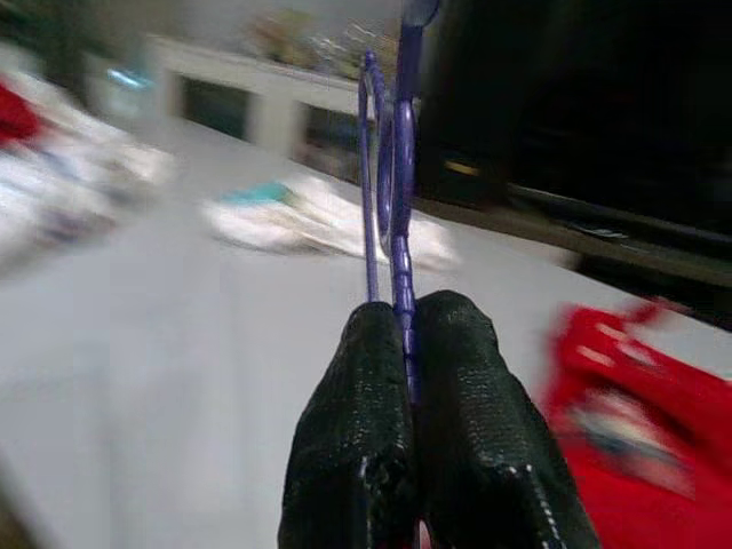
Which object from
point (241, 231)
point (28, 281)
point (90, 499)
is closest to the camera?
point (90, 499)

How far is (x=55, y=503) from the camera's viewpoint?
216 mm

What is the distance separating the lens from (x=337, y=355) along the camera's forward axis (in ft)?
0.26

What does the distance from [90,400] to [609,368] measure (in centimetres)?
36.7

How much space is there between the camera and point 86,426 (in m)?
0.26

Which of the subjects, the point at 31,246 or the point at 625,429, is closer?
the point at 625,429

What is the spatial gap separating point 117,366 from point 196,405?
0.212 feet

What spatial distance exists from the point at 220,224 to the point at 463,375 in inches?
21.05

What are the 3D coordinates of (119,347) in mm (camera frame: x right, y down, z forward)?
(-175, 54, 329)

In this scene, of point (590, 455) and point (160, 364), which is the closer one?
point (590, 455)

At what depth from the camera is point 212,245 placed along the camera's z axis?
0.54 meters

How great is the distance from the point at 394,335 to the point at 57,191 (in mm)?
465

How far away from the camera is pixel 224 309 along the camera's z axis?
40.8cm

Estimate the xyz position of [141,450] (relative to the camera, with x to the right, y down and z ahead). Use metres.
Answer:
(-0.122, 0.098, 0.253)

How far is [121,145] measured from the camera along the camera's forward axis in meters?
0.60

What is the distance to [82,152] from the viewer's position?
511mm

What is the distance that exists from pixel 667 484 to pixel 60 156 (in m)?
0.57

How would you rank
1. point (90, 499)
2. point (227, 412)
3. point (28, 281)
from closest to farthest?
point (90, 499) → point (227, 412) → point (28, 281)

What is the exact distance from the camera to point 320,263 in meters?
0.56

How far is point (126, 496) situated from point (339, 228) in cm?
42.4

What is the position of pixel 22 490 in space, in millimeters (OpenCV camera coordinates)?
(-161, 103, 218)

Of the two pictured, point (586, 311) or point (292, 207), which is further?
point (292, 207)

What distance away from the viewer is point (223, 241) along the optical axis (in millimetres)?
556
